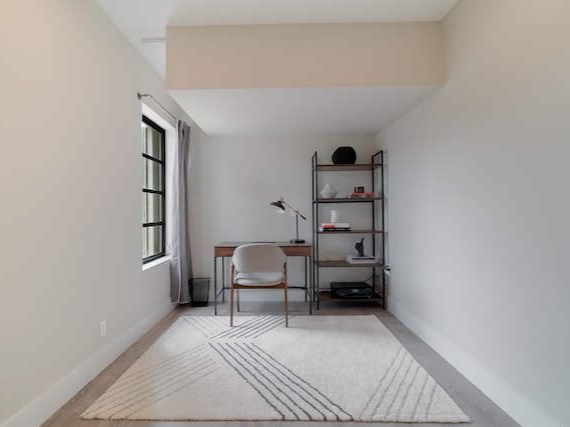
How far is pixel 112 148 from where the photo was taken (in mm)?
2163

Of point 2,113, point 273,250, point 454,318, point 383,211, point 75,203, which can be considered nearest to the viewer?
point 2,113

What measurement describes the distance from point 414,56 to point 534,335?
191cm

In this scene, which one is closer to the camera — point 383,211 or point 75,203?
point 75,203

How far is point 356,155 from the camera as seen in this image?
3.64 metres

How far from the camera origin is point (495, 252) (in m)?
1.73

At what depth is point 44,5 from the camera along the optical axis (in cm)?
154

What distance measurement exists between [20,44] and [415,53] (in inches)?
94.3

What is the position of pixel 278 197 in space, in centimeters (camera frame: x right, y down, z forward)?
(-8, -20, 378)

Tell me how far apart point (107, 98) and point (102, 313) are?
150cm

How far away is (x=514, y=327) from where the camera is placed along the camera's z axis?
1599 millimetres

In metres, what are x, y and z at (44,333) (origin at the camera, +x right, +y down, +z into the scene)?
(-1.25, 0.62, 1.53)

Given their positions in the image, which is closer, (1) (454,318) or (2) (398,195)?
(1) (454,318)

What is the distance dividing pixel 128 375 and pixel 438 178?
257 cm

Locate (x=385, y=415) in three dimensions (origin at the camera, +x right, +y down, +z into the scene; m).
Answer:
(0.52, 1.05, 1.59)

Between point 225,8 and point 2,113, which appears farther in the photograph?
point 225,8

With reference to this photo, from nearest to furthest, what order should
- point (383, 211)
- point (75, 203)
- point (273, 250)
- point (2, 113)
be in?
point (2, 113) → point (75, 203) → point (273, 250) → point (383, 211)

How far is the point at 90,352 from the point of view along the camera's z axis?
6.22 feet

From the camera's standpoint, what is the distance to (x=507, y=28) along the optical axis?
1.63 metres

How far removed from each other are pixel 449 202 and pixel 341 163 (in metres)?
1.54

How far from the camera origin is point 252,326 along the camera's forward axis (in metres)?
2.86

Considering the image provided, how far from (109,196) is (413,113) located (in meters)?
2.59

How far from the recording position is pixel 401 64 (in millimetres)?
2238
